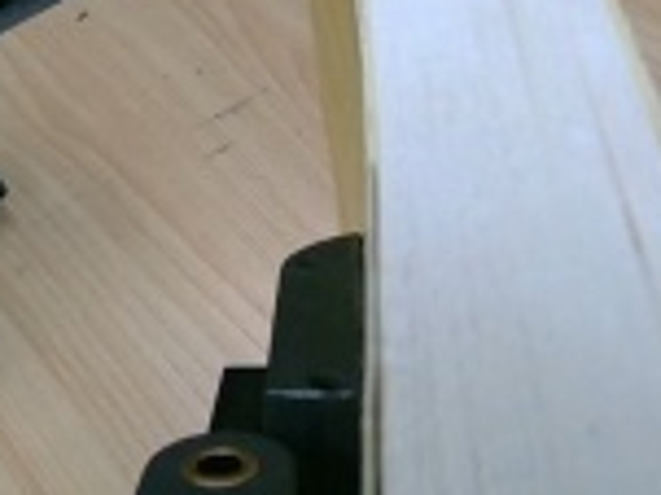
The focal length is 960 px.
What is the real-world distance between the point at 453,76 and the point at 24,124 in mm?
411

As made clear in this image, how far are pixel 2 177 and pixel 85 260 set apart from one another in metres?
0.06

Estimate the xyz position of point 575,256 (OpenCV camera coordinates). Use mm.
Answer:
(20, 1, 75)

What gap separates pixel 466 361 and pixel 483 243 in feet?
0.04

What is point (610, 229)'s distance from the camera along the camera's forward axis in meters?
0.08

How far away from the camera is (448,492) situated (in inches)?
2.51

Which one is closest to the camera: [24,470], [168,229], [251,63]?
[24,470]

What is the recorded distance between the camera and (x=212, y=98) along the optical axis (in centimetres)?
45.3

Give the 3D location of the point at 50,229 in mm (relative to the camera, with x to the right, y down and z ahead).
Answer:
(-121, -8, 414)

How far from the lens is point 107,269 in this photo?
39.4cm

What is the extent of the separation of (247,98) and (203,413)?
0.17 m

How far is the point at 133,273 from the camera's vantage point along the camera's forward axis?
38.9cm

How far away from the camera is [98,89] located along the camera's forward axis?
0.47 meters

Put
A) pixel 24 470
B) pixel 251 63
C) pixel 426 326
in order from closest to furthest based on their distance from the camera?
pixel 426 326
pixel 24 470
pixel 251 63

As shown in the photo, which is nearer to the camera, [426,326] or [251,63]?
[426,326]

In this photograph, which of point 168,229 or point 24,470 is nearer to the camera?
point 24,470

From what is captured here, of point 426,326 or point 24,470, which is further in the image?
point 24,470

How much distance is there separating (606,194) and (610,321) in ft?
0.04

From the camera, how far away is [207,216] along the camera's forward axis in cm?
40.4

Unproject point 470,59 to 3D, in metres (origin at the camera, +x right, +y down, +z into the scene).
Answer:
(0.013, -0.017, 0.087)

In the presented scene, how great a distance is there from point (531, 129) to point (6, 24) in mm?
1640

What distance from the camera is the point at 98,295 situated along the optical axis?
15.18 inches

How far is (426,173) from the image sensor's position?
0.08m
